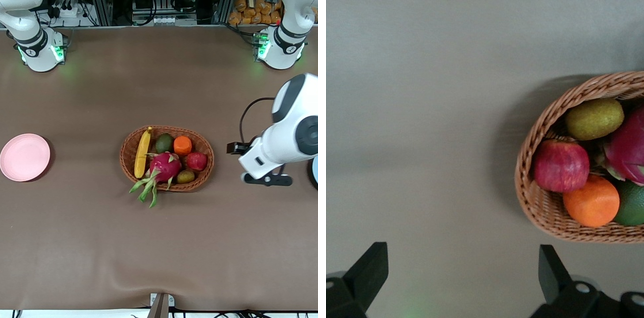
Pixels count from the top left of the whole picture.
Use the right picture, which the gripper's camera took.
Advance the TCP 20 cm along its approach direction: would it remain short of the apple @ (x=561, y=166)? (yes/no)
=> No
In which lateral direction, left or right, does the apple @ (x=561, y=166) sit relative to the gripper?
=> right
